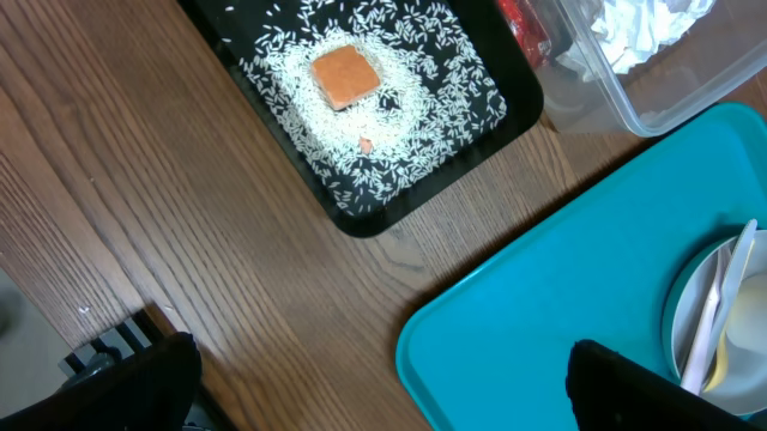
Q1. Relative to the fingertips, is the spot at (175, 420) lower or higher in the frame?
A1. lower

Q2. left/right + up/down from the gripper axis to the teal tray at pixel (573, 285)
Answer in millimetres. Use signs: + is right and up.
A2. (175, -143)

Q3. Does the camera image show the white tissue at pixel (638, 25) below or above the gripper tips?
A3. above

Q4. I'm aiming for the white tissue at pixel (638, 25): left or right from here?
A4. right

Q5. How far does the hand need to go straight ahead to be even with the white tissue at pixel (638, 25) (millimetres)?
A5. 259

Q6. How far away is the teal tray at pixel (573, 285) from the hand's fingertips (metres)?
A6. 0.318

